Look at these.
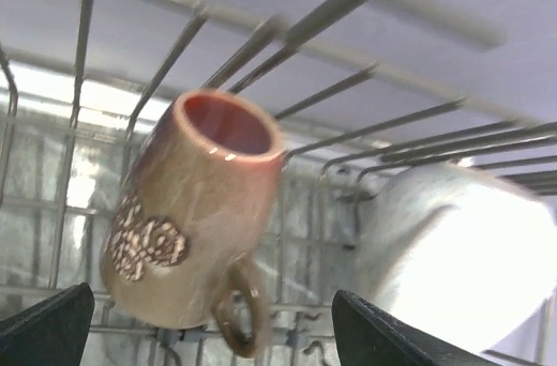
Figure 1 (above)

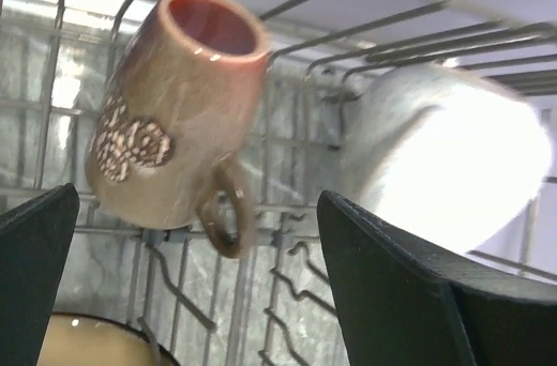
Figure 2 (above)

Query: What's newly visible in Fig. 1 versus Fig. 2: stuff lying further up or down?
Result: up
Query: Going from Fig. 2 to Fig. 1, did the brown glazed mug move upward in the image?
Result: no
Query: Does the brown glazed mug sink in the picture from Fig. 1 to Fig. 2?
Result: no
